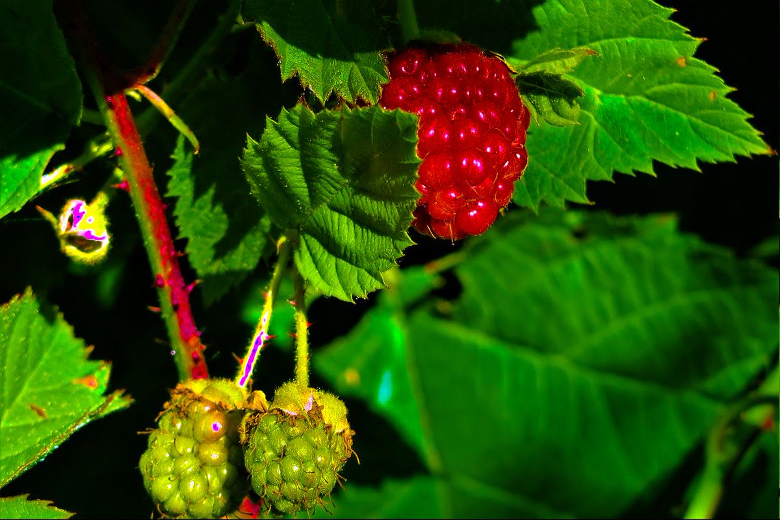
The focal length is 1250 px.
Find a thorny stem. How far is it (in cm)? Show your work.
Pixel: (264, 315)
Edges: (241, 387), (286, 238)
Span in the image = sqrt((286 - 241)^2 + (387 - 238)^2) = 156 px
Physical span ≈ 1.9 cm
Distance from the camera = focal length * physical span / span in the image = 1250 * 1.9 / 156 = 15.2 cm
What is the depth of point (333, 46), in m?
0.141
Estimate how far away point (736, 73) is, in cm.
19.3
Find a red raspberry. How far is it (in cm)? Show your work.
Pixel: (460, 134)
Edges: (446, 43), (476, 234)
Span in the image = sqrt((476 - 446)^2 + (234 - 43)^2) = 193 px
Physical span ≈ 2.2 cm
Distance from the camera = focal length * physical span / span in the image = 1250 * 2.2 / 193 = 14.2 cm
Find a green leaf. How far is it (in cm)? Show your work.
Pixel: (221, 181)
Edges: (214, 300), (231, 80)
Span in the image = sqrt((231 - 214)^2 + (300 - 80)^2) = 221 px
Physical span ≈ 2.8 cm
Distance from the camera = focal length * physical span / span in the image = 1250 * 2.8 / 221 = 15.8 cm
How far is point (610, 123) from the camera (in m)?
0.162
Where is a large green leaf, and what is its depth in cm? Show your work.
Pixel: (338, 191)
Edges: (307, 108), (366, 292)
Span in the image = sqrt((366 - 307)^2 + (292 - 108)^2) = 193 px
Physical span ≈ 2.2 cm
Distance from the camera = focal length * physical span / span in the image = 1250 * 2.2 / 193 = 14.2 cm
